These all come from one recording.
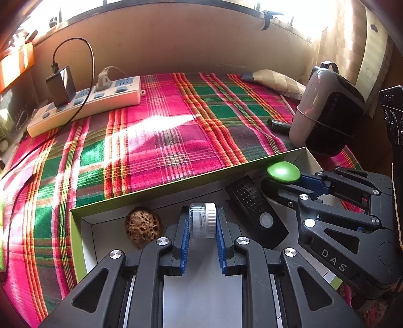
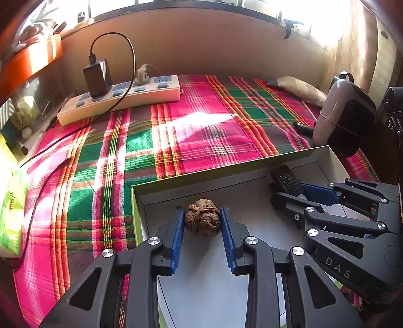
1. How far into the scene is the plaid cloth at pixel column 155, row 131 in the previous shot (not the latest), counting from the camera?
approx. 18.0 cm
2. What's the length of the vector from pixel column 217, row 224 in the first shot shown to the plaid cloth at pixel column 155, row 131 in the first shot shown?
approx. 13.6 cm
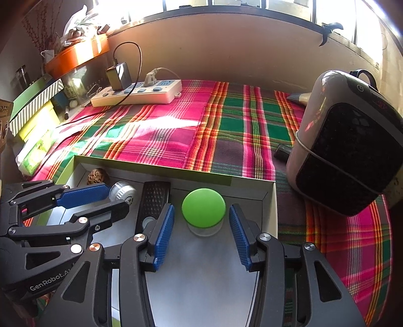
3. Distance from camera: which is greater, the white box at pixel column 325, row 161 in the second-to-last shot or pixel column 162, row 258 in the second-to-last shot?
the white box at pixel column 325, row 161 in the second-to-last shot
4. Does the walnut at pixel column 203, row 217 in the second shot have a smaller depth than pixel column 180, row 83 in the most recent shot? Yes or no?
yes
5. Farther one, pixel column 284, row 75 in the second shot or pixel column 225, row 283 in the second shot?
pixel column 284, row 75 in the second shot
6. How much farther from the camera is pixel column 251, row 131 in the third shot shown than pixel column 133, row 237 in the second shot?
9.9 cm
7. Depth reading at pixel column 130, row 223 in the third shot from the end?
approx. 9.2 cm
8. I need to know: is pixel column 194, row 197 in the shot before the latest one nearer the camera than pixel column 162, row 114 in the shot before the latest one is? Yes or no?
yes
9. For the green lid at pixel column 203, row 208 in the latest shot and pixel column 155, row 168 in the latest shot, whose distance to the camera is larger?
pixel column 155, row 168 in the latest shot
